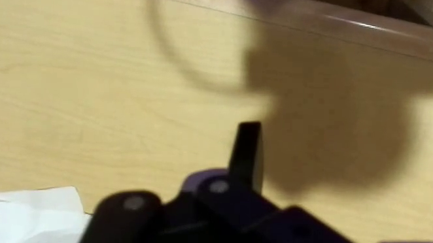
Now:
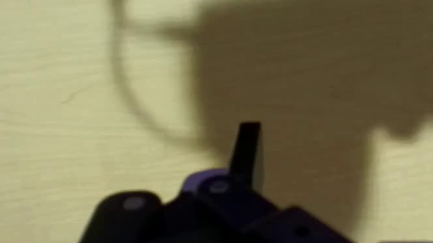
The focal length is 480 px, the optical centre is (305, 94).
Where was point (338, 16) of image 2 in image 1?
[257, 66]
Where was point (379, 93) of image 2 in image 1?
[276, 140]
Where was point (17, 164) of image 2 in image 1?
out of view
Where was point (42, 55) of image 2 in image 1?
out of view
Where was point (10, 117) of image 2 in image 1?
out of view
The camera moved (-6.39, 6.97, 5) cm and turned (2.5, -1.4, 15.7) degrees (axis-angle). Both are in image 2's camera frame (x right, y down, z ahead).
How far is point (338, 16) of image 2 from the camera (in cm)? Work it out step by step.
Same point in image 1: (257, 66)
Lens distortion: small
Corrected for the turn = (257, 66) rotated by (-2.5, 1.4, -15.7) degrees = (266, 99)
Shift in y = 99 - 16 = 83 px
Pixels from centre = 99 - 94 = 5 px
Depth = (focal length · move down - pixels from centre · move ahead) / shift = (480 · 6.97 - 5 · 5) / 83 = (3345.6 - 25) / 83 = 3320.6 / 83 = 40.0 cm
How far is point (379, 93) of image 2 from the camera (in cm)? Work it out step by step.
Same point in image 1: (276, 140)
Lens distortion: small
Corrected for the turn = (276, 140) rotated by (-2.5, 1.4, -15.7) degrees = (304, 166)
Shift in x = 304 - 379 = -75 px
Pixels from centre = 304 - 305 = -1 px
Depth = (focal length · move right - pixels from centre · move ahead) / shift = (480 · (-6.39) - (-1) · 5) / (-75) = (-3067.2 - (-5)) / (-75) = -3062.2 / (-75) = 40.8 cm
